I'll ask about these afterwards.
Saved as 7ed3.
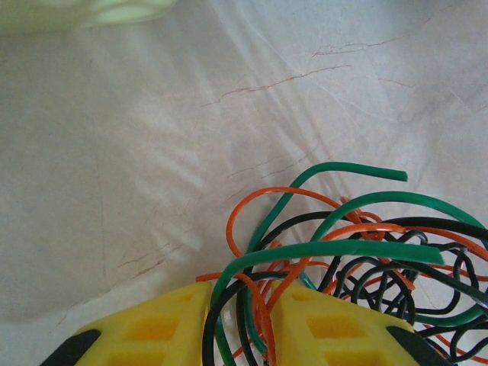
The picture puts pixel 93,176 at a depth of 3 inches.
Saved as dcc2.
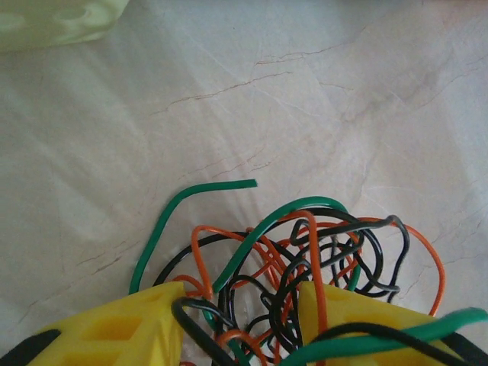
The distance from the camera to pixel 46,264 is 4 inches.
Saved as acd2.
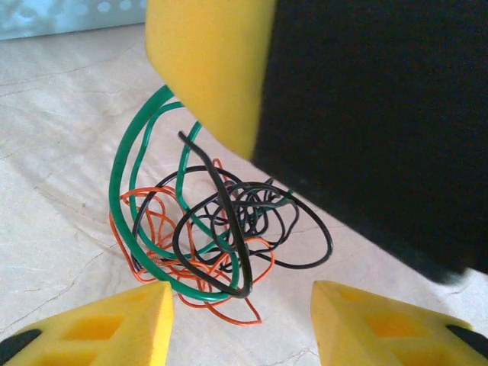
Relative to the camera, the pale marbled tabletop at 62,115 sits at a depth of 7 inches.
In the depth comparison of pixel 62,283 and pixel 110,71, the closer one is pixel 62,283.
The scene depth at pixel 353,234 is 10 inches.
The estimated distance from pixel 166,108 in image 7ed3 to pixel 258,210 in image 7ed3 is 2 inches.
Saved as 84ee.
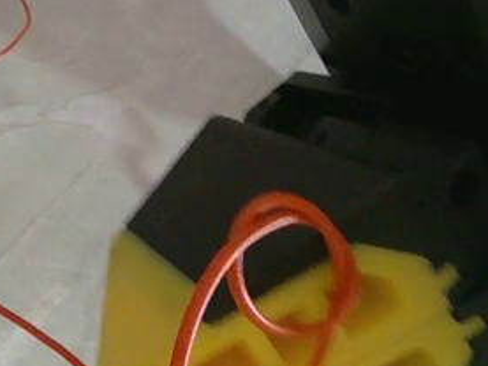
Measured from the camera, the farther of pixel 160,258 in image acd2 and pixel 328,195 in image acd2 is pixel 160,258 in image acd2.
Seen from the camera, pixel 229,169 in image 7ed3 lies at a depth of 4 inches.
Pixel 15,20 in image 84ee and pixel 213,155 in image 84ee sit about 9 inches from each other.
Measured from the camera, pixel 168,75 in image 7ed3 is 4 inches away.
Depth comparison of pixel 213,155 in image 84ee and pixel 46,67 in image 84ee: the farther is pixel 46,67 in image 84ee.
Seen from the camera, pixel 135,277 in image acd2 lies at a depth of 7 inches.
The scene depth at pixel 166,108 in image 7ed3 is 4 inches.
